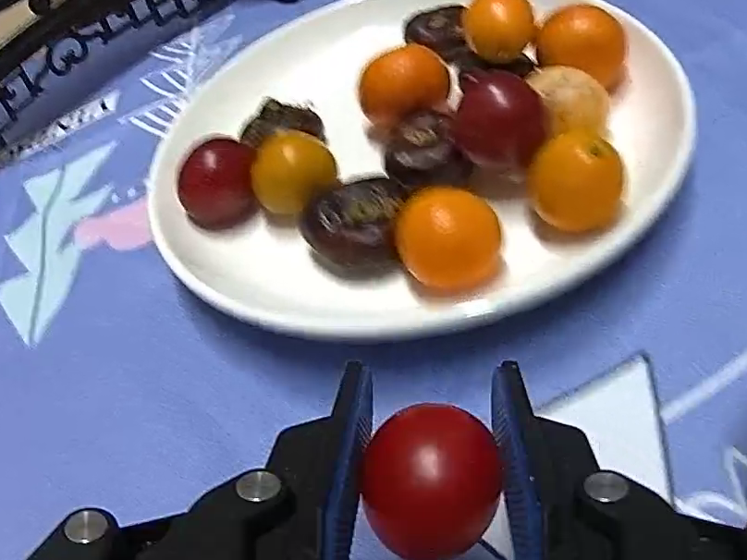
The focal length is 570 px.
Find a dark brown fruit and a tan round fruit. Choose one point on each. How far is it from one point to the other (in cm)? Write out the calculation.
Dark brown fruit: at (347, 226), depth ≈ 21.1 cm
Tan round fruit: at (578, 105), depth ≈ 22.9 cm
Gap across the image ≈ 10.7 cm
Depth gap = 22.9 − 21.1 = 1.8 cm
Straight-line distance = √(gap across the image² + depth gap²) = √(10.7² + 1.8²) = 10.9 cm
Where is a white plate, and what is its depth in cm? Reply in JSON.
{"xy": [254, 272], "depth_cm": 22.9}
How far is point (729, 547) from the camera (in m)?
0.067
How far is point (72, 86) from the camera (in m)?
0.407
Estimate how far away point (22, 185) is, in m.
0.347
